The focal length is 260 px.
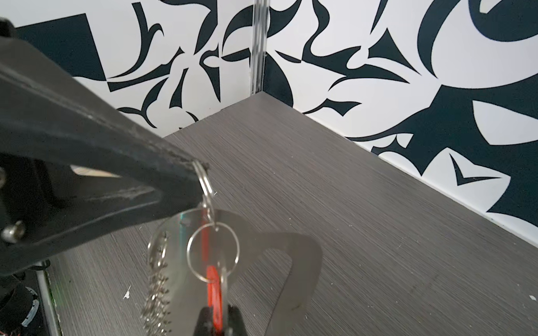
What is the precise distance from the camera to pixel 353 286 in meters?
0.455

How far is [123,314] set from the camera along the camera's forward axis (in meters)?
0.367

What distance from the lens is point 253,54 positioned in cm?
85.5

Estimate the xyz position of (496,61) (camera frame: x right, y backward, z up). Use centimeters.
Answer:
(36.9, -52.1, 16.5)

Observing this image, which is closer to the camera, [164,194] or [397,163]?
[164,194]

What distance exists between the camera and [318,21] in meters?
0.697

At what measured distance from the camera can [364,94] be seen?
69.7 cm

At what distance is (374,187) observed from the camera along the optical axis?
62.4cm

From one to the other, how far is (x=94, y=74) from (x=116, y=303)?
0.464m

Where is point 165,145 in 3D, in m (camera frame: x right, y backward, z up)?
(-0.038, -0.089, 0.008)

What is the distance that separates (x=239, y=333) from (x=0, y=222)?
81 millimetres

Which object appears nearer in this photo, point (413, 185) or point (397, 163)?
point (413, 185)

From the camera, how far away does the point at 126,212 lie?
0.087m

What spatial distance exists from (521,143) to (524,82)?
3.83 inches

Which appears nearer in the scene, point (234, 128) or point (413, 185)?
point (413, 185)

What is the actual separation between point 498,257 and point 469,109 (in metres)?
0.250

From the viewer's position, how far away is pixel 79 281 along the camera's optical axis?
1.274 feet

